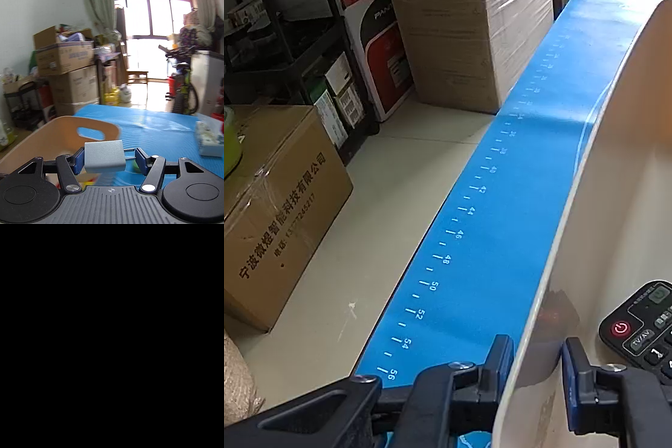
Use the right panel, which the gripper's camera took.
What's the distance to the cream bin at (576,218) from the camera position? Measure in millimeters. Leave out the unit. 132
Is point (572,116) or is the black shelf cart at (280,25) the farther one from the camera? black shelf cart at (280,25)
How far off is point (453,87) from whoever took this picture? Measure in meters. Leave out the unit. 1.045
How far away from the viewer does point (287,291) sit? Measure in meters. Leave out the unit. 0.837
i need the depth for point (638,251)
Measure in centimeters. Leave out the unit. 24.1
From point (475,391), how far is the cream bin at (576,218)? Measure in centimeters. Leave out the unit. 6.2
